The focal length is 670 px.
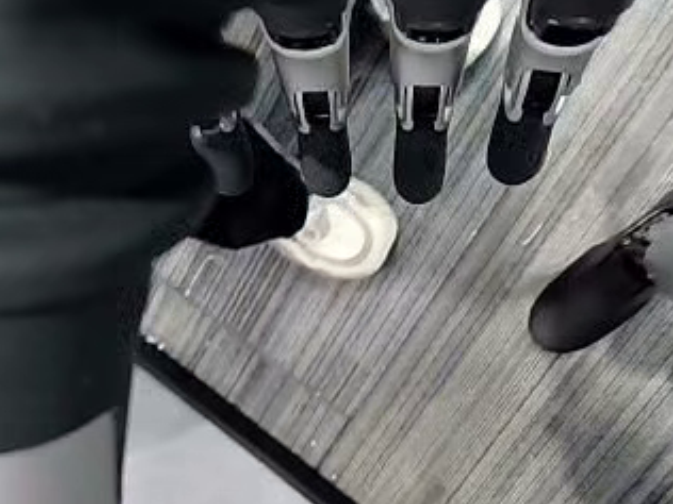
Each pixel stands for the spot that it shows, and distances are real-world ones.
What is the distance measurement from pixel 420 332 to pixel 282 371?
15.4 centimetres

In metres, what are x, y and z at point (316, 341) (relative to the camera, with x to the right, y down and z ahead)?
(-0.021, 0.093, 0.693)

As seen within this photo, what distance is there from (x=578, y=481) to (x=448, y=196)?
0.305m

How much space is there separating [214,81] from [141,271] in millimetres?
18

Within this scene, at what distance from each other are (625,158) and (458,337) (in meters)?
0.222

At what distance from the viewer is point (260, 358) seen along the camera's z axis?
70.9 centimetres

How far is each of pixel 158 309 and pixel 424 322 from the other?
0.293m

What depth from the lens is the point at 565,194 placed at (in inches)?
25.03

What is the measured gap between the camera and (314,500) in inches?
25.52

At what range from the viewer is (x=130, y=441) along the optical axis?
1.906 ft

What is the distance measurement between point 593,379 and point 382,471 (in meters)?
0.229

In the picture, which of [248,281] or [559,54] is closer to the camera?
[559,54]

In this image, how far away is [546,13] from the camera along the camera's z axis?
130mm

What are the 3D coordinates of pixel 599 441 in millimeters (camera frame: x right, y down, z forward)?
(252, 181, 617)

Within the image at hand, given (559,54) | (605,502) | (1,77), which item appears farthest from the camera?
(605,502)

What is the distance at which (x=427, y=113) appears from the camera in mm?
171

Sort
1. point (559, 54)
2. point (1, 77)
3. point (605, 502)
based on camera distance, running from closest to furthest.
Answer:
point (1, 77)
point (559, 54)
point (605, 502)

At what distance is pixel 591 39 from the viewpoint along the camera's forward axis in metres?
0.142

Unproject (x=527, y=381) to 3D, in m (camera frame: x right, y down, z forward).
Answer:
(0.186, 0.126, 0.637)

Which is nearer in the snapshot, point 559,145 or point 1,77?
point 1,77

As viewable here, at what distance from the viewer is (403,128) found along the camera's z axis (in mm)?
180

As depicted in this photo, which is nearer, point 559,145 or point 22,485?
point 22,485

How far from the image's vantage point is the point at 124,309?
64mm
